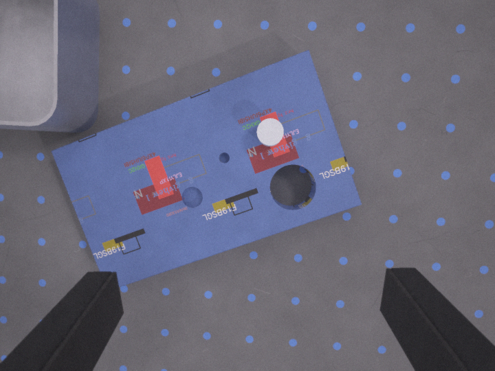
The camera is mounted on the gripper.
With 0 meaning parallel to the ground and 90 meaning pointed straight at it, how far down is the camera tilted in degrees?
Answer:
84
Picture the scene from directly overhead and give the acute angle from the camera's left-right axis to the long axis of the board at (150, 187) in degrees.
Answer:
20
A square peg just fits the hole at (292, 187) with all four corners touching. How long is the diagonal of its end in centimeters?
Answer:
3
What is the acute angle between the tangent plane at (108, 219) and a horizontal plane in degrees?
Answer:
0
